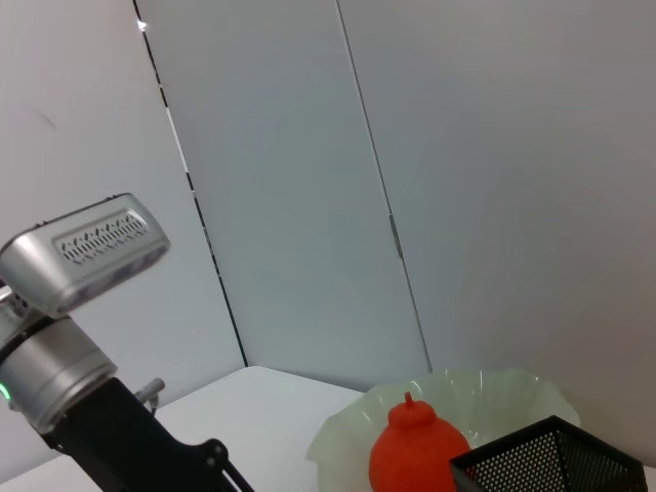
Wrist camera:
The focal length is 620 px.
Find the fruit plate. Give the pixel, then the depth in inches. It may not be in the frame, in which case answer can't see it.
(482, 396), 23 inches
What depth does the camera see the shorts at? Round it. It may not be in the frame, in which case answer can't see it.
can't see it
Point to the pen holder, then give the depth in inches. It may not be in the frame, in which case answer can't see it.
(554, 460), 14 inches
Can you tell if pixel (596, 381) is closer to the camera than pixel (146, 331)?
yes
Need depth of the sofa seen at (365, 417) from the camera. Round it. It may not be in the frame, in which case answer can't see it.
can't see it
